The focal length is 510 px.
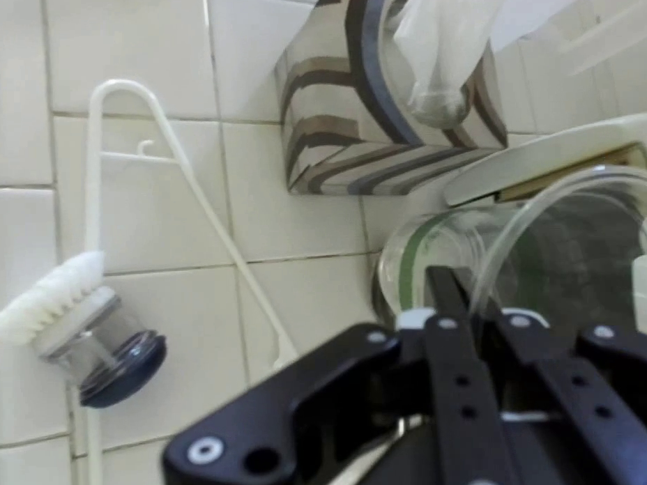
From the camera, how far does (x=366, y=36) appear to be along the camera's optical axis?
29.1cm

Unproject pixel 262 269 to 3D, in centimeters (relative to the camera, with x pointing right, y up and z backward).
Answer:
(-4.6, -2.0, -39.3)

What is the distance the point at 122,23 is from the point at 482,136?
27.1 centimetres

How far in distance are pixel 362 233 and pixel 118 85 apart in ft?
0.699

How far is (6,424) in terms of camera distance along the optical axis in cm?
31.9

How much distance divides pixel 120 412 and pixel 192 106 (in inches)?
8.68

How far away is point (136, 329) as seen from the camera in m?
0.324

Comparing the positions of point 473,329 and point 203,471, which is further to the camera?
point 473,329

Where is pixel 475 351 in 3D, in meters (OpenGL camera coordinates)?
(0.033, -0.024, -0.108)

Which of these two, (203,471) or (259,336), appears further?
(259,336)

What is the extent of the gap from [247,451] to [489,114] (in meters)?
0.301

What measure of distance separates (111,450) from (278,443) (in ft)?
0.966

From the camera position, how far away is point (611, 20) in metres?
0.363

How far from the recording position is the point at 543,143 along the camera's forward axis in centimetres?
32.0

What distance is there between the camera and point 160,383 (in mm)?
353

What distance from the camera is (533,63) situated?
556 mm

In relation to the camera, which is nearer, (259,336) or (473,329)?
(473,329)

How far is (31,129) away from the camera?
1.148 ft

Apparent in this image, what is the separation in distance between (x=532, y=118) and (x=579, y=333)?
480 millimetres

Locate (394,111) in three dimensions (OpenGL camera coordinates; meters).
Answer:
(0.042, 0.077, -0.297)

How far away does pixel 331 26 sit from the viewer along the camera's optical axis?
0.306 m

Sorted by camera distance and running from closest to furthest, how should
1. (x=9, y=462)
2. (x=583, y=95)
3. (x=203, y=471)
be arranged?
1. (x=203, y=471)
2. (x=9, y=462)
3. (x=583, y=95)

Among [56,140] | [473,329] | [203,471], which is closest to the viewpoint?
[203,471]
